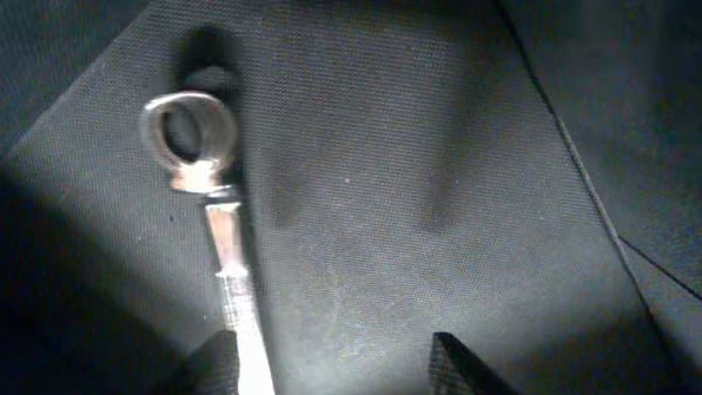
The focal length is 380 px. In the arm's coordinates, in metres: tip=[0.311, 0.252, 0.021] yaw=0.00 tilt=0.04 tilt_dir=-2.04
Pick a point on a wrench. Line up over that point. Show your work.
Wrench: pixel (210, 201)
Where the gripper would land: (335, 280)
Gap right in the picture ~ -0.036 m
Gap up in the picture ~ 0.027 m
Picture right, in the arm's axes = (cos(yaw), sin(yaw)) = (cos(0.00), sin(0.00)) = (1.000, 0.000)
Picture up, in the arm's axes = (-sin(yaw), cos(yaw)) = (0.000, 1.000)
Move = gap right * picture right + gap up * picture up = -0.036 * (1.000, 0.000) + 0.027 * (0.000, 1.000) = (-0.036, 0.027) m
Goal = tip + move = (0.311, 0.252) + (-0.036, 0.027) = (0.275, 0.279) m
Distance to move = sqrt((-0.036)**2 + 0.027**2) = 0.045 m
Lined up before moving (within 0.02 m)? 0.045 >= 0.02, so no
